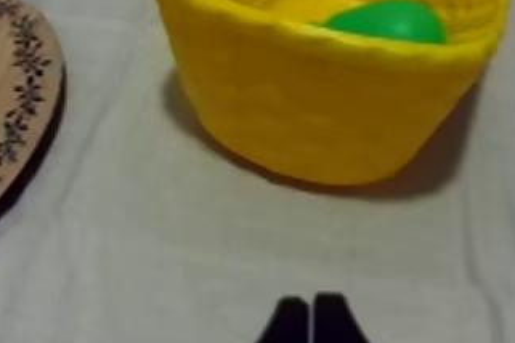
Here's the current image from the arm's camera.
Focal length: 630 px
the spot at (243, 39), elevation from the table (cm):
9.7
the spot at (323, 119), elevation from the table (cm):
6.0
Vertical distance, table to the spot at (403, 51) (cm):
10.9
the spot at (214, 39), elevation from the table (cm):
9.1
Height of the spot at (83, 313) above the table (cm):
0.0
